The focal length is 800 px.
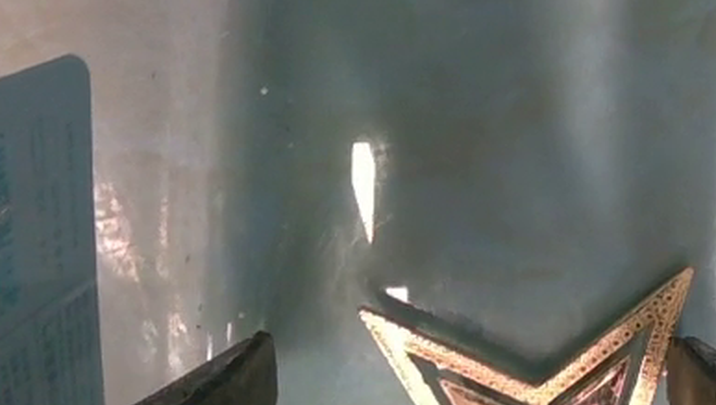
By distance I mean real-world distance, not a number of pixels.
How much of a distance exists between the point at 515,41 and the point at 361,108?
0.028 meters

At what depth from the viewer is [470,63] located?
0.428ft

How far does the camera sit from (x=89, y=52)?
0.467ft

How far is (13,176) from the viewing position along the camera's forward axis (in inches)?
4.14

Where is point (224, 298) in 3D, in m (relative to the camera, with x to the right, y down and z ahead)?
(-0.025, 0.018, 0.157)

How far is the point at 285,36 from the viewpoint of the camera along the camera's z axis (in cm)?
13.5

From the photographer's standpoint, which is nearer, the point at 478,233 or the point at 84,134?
the point at 84,134

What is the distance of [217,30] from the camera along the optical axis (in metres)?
0.136

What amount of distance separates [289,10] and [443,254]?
49 mm

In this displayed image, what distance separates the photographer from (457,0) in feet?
0.416

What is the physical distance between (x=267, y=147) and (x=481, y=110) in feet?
0.124

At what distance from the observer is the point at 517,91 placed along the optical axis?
0.428ft

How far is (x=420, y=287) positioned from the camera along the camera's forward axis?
0.487 ft

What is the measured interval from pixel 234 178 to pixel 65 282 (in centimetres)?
3.5

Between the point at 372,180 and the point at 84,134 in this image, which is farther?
the point at 372,180

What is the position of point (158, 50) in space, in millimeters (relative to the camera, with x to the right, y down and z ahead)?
(-32, -25, 140)

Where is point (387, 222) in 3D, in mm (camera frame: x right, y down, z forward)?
(6, 4, 145)

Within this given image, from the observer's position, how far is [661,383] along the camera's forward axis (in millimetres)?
146

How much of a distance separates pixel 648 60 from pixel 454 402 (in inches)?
2.93

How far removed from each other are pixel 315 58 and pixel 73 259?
48mm
